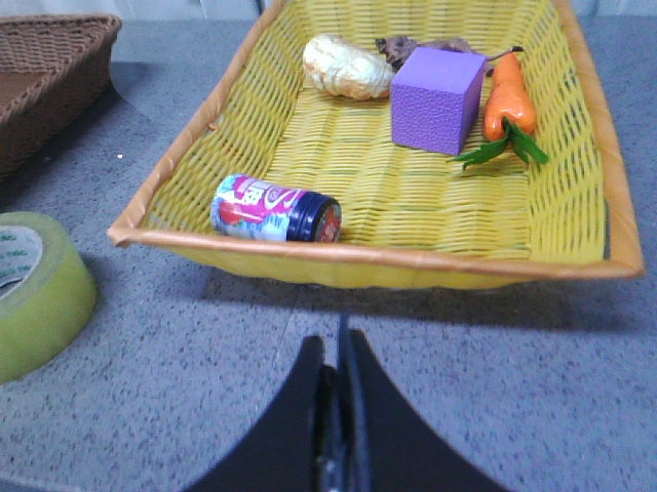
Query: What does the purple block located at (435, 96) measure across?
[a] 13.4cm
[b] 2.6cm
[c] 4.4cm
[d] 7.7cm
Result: d
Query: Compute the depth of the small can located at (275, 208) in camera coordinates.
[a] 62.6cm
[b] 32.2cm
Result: b
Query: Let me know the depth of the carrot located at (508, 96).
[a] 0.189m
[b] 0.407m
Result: b
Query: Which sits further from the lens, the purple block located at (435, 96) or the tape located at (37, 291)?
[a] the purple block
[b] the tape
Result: a
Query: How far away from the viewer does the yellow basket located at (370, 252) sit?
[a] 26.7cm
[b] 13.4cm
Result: a
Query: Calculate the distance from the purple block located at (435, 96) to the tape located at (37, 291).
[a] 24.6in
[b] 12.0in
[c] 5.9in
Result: b
